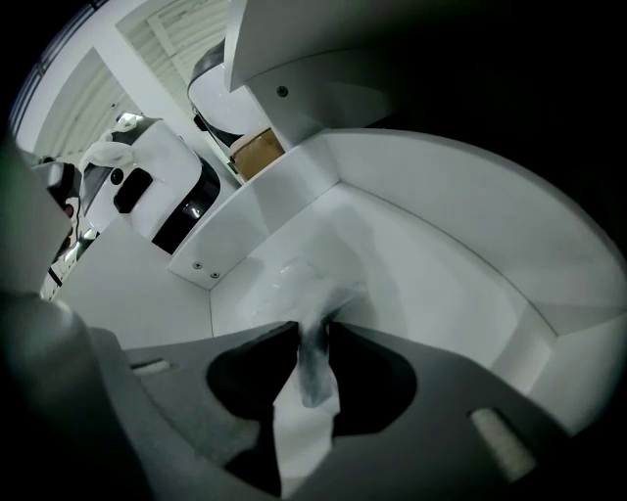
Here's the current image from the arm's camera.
Depth reading at the drawer floor at [440, 246]?
1: 24 cm
2: 11 cm
2: 11 cm
I need to know which is nearer the camera, the point at [386, 311] or the point at [292, 140].
1: the point at [386, 311]
2: the point at [292, 140]
1: the point at [386, 311]
Tell me the distance from the viewpoint to the point at [276, 119].
1: 15 cm
2: 30 cm
1: 15 cm
Give me the depth of the point at [418, 266].
1: 19 cm
2: 11 cm
3: 30 cm
4: 49 cm
2: 11 cm
